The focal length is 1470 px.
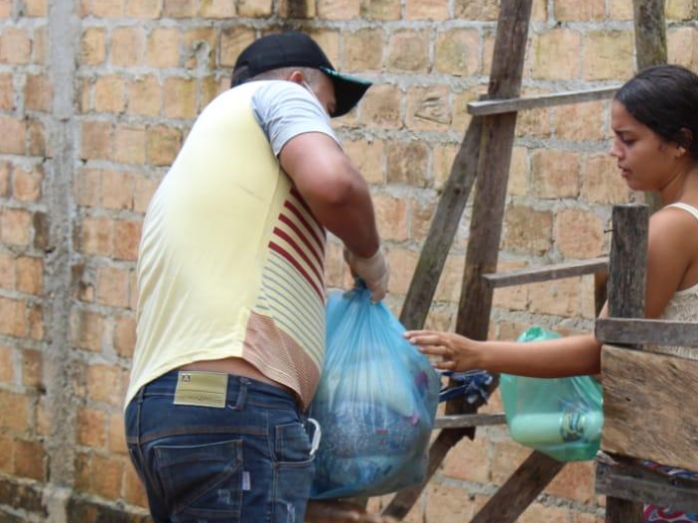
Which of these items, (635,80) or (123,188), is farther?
(123,188)

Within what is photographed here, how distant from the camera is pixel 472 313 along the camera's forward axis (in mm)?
3874

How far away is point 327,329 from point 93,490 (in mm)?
3193

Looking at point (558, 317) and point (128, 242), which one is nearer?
point (558, 317)

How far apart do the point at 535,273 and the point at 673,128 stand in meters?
0.88

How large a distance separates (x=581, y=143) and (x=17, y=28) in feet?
9.75

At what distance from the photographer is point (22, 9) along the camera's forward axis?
258 inches

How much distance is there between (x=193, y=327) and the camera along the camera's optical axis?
124 inches

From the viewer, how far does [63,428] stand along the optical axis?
648cm

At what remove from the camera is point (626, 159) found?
10.2 feet

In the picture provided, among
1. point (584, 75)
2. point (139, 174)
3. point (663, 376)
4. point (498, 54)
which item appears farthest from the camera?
point (139, 174)

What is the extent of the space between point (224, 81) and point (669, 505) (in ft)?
10.7

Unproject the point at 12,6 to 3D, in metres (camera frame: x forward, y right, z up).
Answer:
(6.60, -1.48, 1.12)

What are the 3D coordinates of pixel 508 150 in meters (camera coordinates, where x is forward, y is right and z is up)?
(3.85, 0.42, 0.29)

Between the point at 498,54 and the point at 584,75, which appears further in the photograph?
the point at 584,75

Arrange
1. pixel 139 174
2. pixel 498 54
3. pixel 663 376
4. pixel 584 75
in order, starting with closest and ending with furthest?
pixel 663 376, pixel 498 54, pixel 584 75, pixel 139 174

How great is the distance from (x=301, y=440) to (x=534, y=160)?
1866 mm

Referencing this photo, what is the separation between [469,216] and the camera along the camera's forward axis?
16.6 feet

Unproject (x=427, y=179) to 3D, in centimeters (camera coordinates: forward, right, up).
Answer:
(512, 27, 29)

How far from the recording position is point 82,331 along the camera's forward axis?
6341 millimetres

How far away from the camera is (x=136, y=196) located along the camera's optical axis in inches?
239

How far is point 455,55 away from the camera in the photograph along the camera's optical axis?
16.4 ft

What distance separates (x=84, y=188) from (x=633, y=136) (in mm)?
3642
